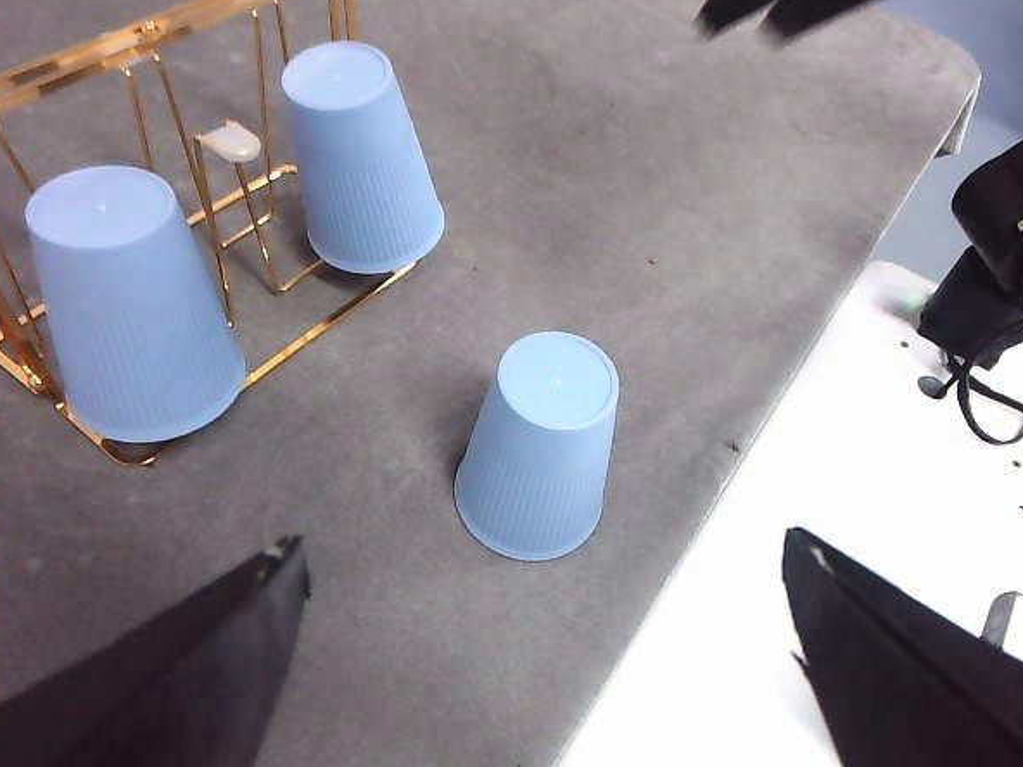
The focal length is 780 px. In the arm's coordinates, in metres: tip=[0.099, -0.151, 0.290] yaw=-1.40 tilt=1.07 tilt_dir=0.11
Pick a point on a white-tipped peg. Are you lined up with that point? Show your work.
White-tipped peg: at (234, 139)
Where the gripper would land if lowered straight down: below the picture
Error right in the picture ≈ -0.134 m
Error up in the picture ≈ 0.263 m
Picture right, in the arm's axes = (cos(yaw), sin(yaw)) = (cos(-1.40), sin(-1.40)) = (0.170, -0.985)
Picture up, in the arm's axes = (-sin(yaw), cos(yaw)) = (0.985, 0.170)
Move = error right · picture right + error up · picture up = -0.134 · (0.170, -0.985) + 0.263 · (0.985, 0.170) = (0.236, 0.177) m
Target = tip + move = (0.099, -0.151) + (0.236, 0.177) = (0.335, 0.026) m
Length of the move = √(0.236² + 0.177²) = 0.295 m
Lined up (within 0.02 m)? 0.295 ≥ 0.02, so no
